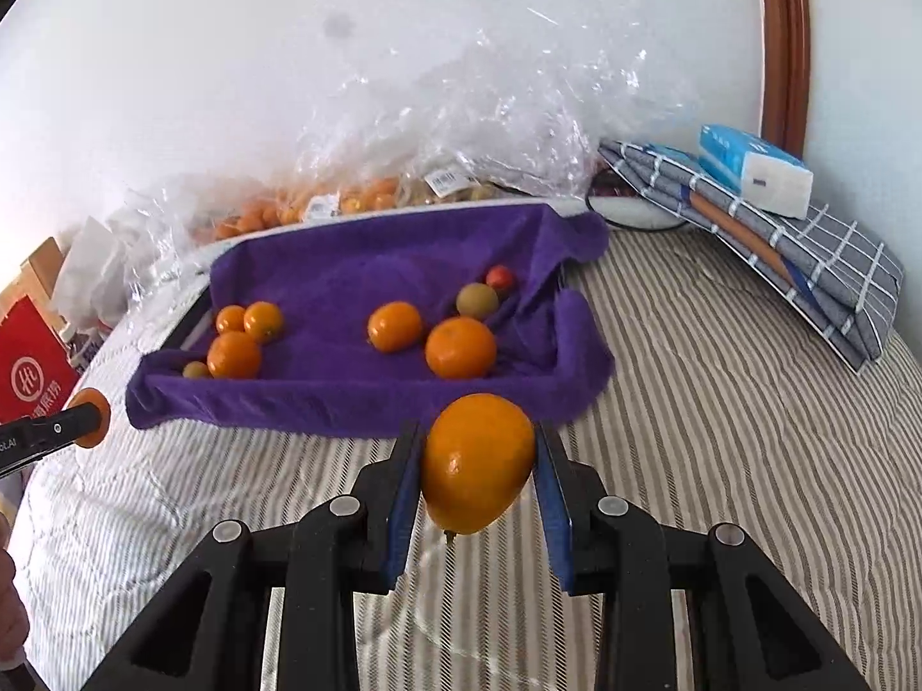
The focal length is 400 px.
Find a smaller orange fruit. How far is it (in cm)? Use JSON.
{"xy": [477, 462], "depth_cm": 10.0}
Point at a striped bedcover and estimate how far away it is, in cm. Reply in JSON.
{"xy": [727, 407], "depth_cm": 19.9}
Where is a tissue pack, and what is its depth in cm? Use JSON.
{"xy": [756, 170], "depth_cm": 28.3}
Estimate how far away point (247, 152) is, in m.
0.46
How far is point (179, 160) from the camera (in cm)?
45.9
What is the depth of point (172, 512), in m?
0.18
